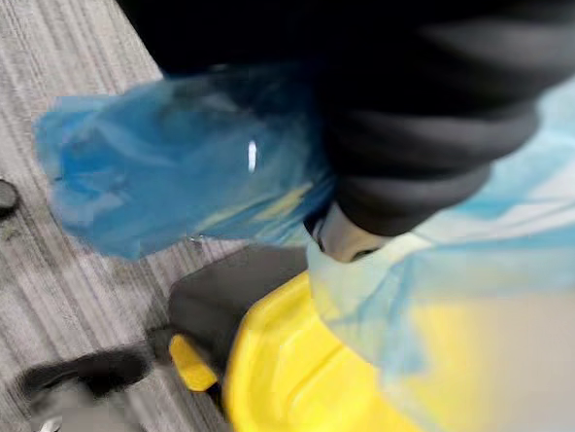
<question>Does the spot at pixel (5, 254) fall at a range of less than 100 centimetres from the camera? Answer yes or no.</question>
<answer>yes</answer>
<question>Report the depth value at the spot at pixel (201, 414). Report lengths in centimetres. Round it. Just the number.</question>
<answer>61</answer>
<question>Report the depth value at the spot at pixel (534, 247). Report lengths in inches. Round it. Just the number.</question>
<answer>5</answer>
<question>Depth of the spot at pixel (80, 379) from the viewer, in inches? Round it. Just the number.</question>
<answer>20</answer>
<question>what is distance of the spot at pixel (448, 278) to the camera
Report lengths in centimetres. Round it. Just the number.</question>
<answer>16</answer>
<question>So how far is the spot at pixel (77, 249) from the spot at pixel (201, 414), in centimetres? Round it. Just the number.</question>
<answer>42</answer>
